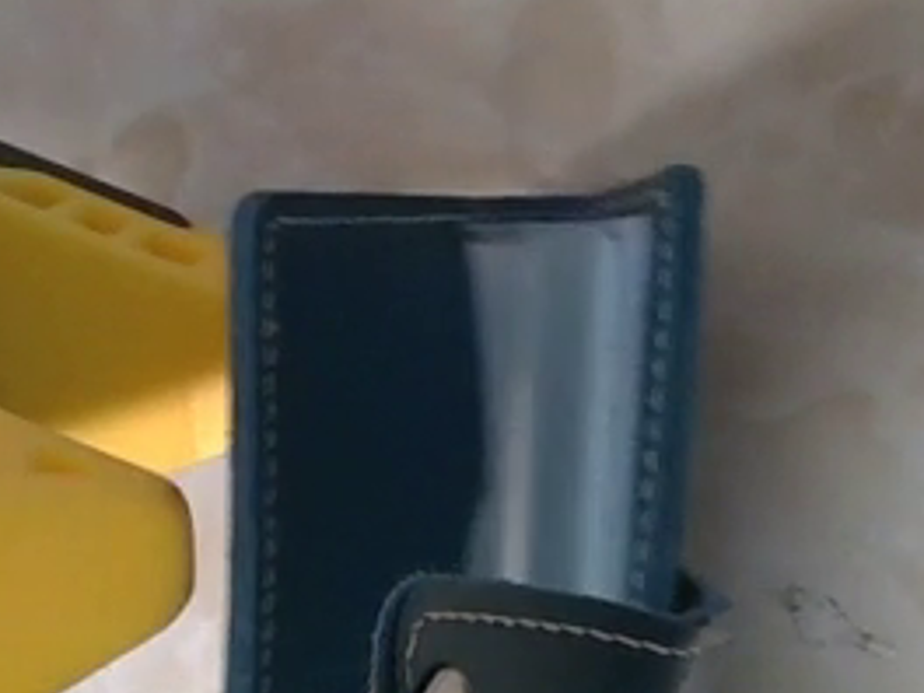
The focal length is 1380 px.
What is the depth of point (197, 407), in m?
0.200
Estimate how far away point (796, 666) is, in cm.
18.5
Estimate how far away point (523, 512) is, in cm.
15.2
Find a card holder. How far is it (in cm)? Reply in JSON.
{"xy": [467, 369], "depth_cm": 15.1}
